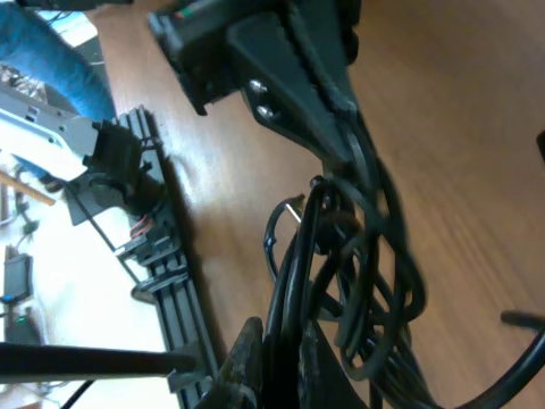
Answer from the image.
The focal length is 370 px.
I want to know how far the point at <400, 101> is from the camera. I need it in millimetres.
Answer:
545
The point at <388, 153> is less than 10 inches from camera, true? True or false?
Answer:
False
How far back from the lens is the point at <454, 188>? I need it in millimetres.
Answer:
471
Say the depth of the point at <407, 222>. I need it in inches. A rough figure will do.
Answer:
19
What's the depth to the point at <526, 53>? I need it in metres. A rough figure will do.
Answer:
0.52
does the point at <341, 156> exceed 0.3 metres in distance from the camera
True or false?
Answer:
False
